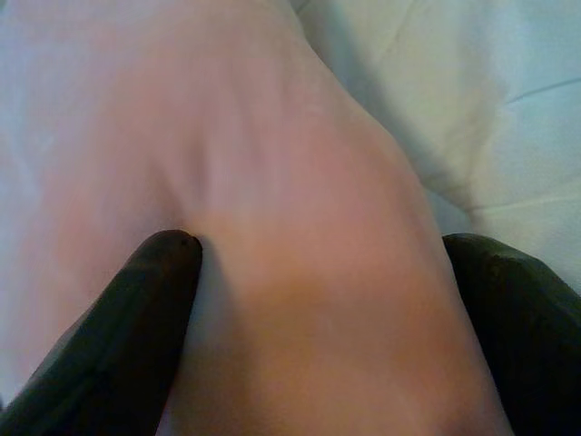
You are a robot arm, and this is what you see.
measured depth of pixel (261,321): 3.4 inches
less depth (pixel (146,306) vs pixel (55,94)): Pixel (146,306)
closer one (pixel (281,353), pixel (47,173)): Pixel (281,353)
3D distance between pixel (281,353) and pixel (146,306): 1.2 inches
